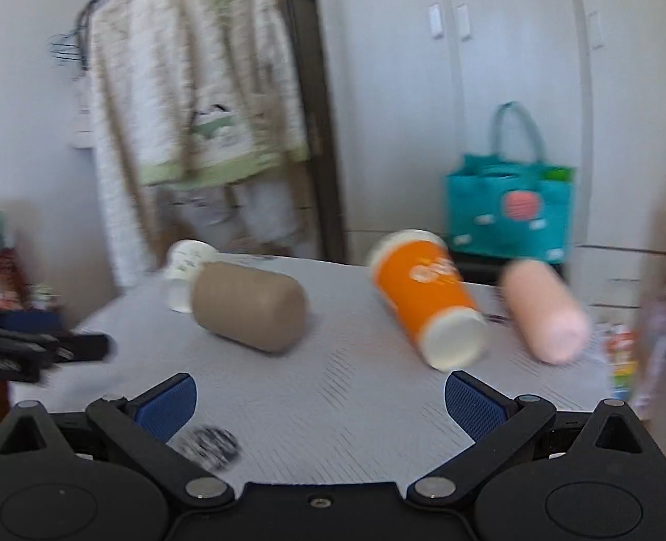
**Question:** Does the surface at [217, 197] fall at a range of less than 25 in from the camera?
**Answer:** No.

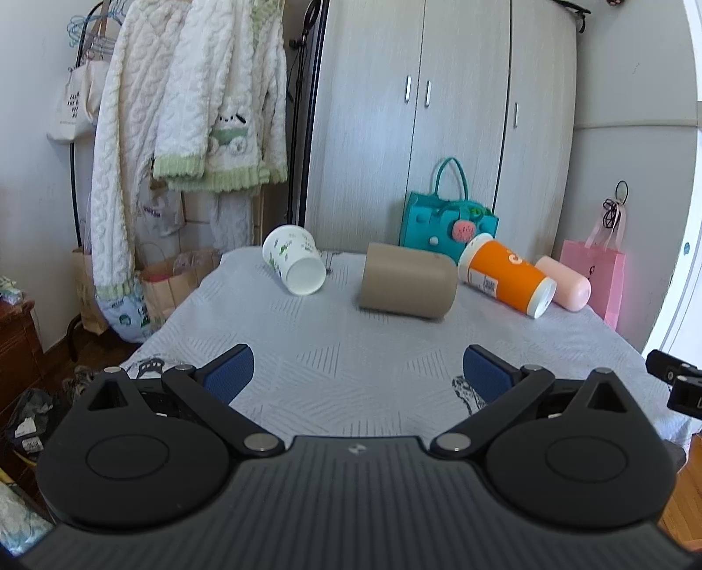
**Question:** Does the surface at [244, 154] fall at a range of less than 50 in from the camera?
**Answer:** Yes.

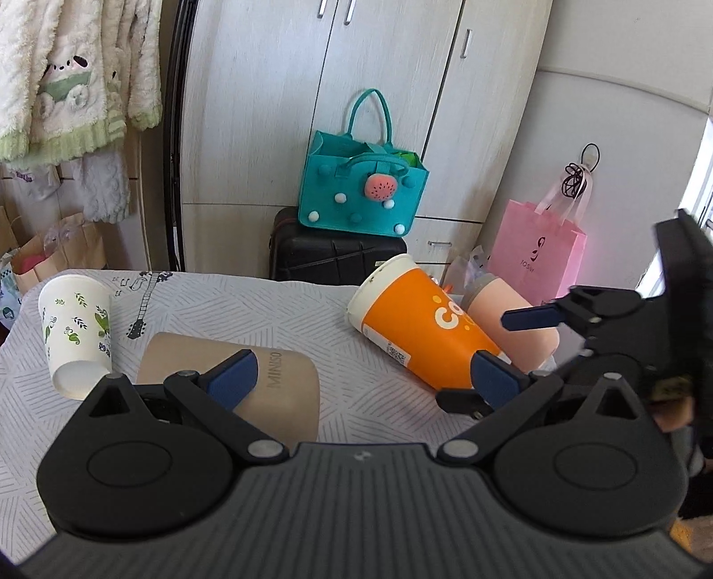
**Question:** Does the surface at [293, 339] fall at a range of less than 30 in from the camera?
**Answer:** Yes.

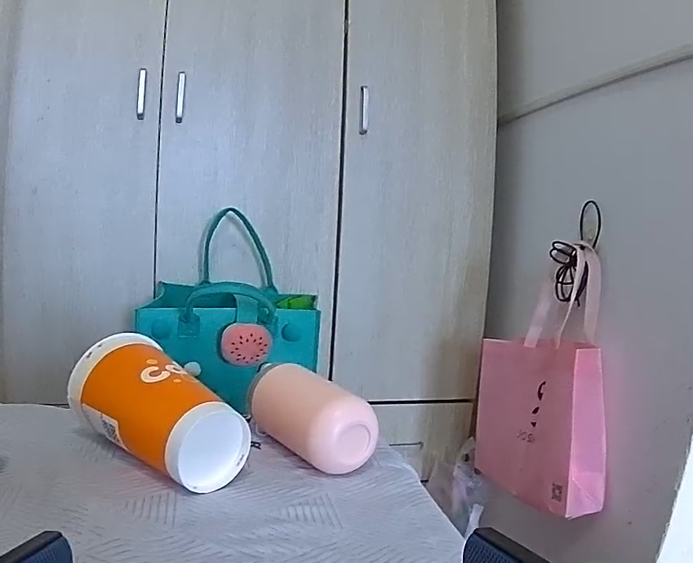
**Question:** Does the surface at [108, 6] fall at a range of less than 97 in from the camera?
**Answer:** Yes.

